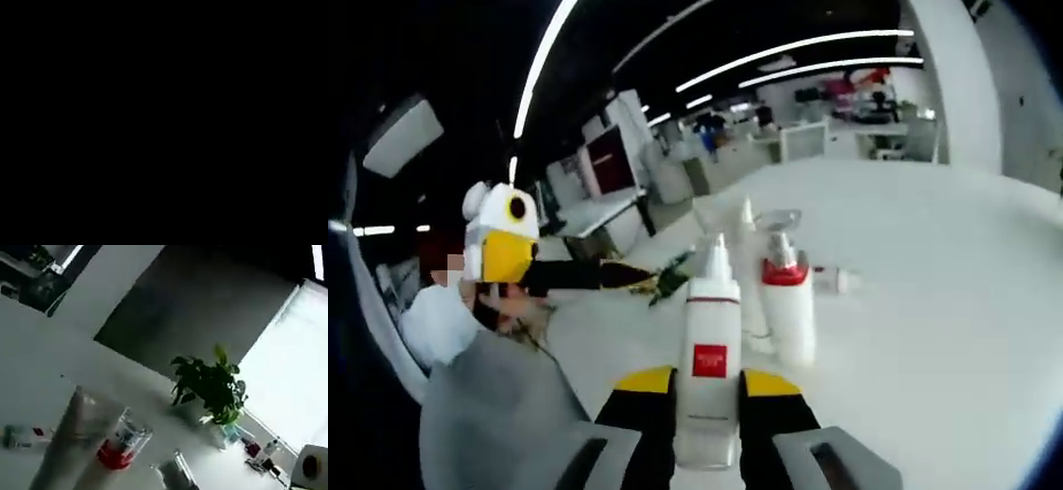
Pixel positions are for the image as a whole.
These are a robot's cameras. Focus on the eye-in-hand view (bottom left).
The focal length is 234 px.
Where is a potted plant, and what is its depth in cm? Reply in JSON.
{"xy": [211, 387], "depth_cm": 102.5}
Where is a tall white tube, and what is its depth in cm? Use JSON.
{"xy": [81, 437], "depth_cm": 17.1}
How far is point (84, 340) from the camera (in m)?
1.047
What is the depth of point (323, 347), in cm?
228.1
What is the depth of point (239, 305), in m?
2.909
